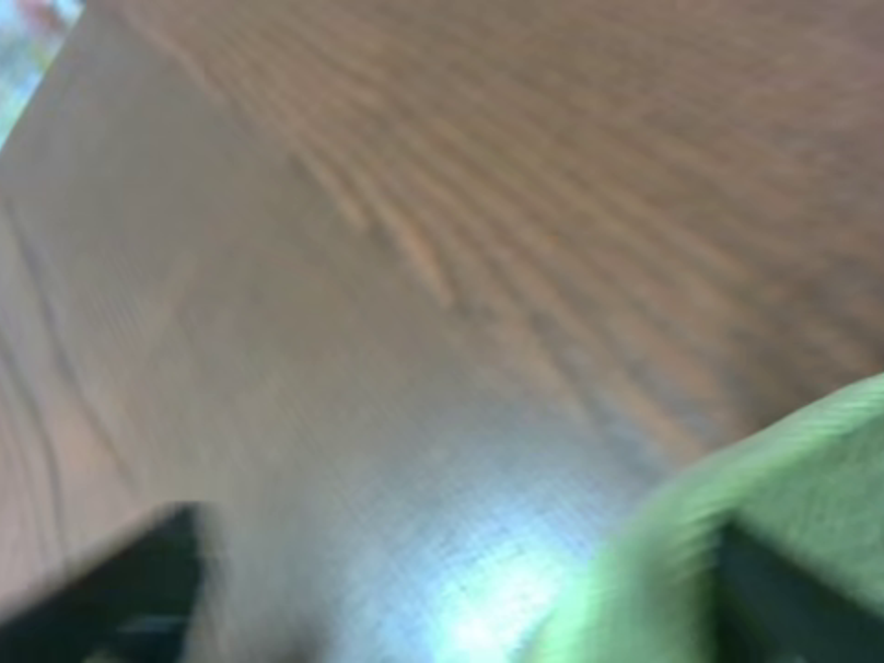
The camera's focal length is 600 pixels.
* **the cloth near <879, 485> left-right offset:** Right: 10 centimetres
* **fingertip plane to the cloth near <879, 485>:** 4 centimetres
